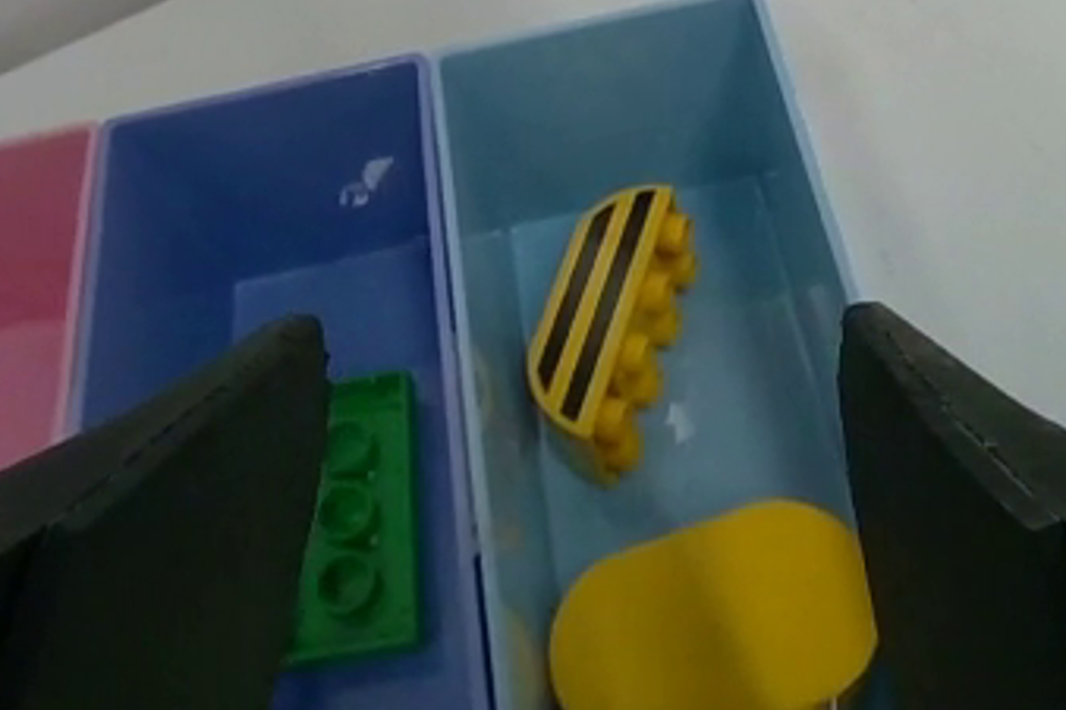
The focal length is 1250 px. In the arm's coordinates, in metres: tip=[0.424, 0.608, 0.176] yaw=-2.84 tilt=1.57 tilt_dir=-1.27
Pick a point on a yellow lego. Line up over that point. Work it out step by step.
Yellow lego: at (608, 312)
Where the gripper would land: (658, 638)
Gap right in the picture: about -0.009 m
Gap up in the picture: about 0.069 m
Picture right, in the arm's axes = (cos(yaw), sin(yaw)) = (cos(-2.84), sin(-2.84)) = (-0.955, -0.297)
Picture up, in the arm's axes = (-sin(yaw), cos(yaw)) = (0.297, -0.955)
Move = gap right * picture right + gap up * picture up = -0.009 * (-0.955, -0.297) + 0.069 * (0.297, -0.955) = (0.029, -0.063) m
Target = tip + move = (0.424, 0.608) + (0.029, -0.063) = (0.453, 0.545) m
Length of the move = sqrt(0.029^2 + (-0.063)^2) = 0.069 m
Lined up before the move (within 0.02 m)? 0.069 >= 0.02, so no
